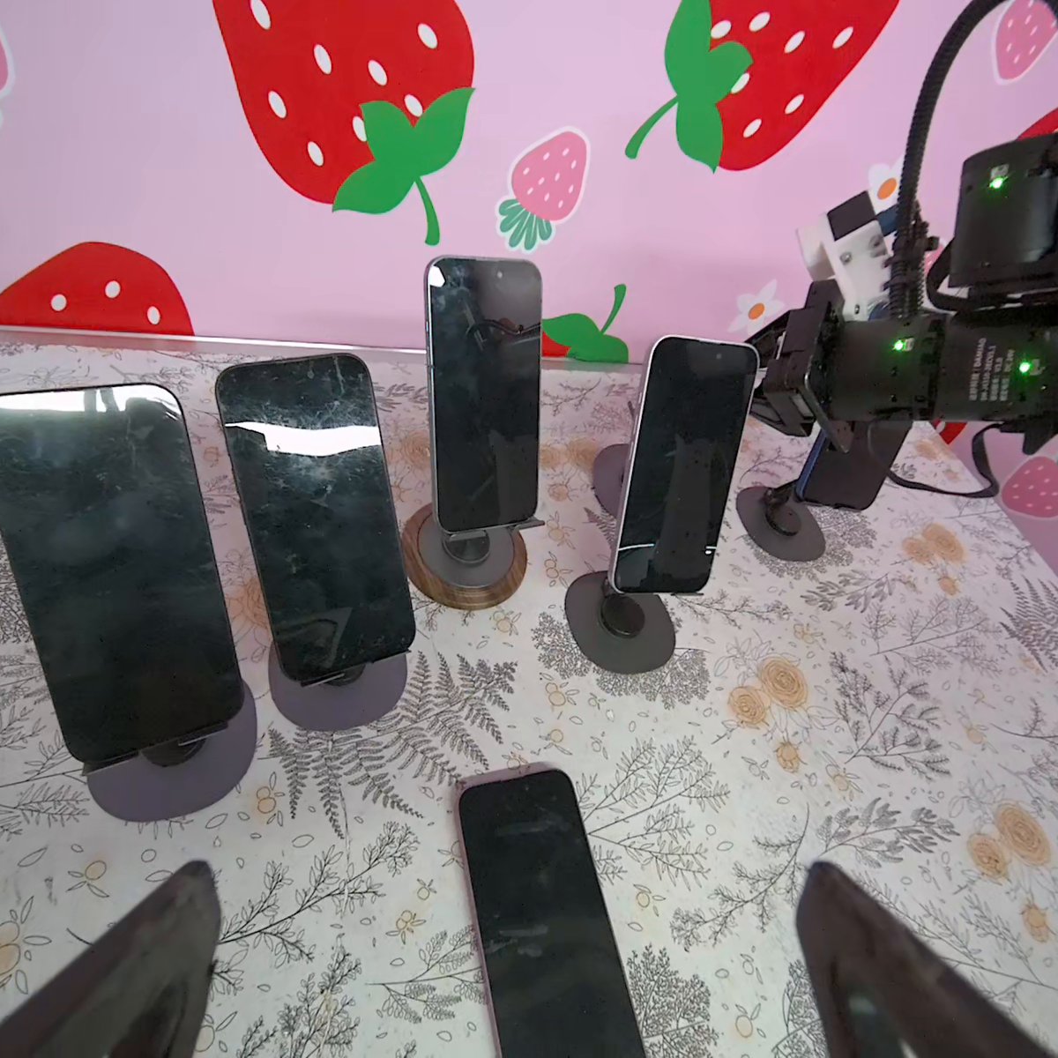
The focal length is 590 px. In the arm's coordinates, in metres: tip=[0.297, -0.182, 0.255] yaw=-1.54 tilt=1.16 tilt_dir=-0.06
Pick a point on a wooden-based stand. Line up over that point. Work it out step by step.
Wooden-based stand: pixel (466, 573)
Spot straight below the gripper: (393, 1020)
Gap right in the image ≈ 0.022 m
Gap up in the image ≈ 0.238 m
Image right, in the arm's axes = (cos(yaw), sin(yaw)) = (cos(-1.54), sin(-1.54)) = (0.031, -1.000)
Image up, in the arm's axes = (-sin(yaw), cos(yaw)) = (1.000, 0.031)
Move = gap right × image right + gap up × image up = 0.022 × (0.031, -1.000) + 0.238 × (1.000, 0.031) = (0.239, -0.015) m
New position = tip + move = (0.297, -0.182) + (0.239, -0.015) = (0.536, -0.197) m
Distance to move = √(0.239² + (-0.015)²) = 0.239 m
Already lined up (within 0.02 m)? 0.239 ≥ 0.02, so no
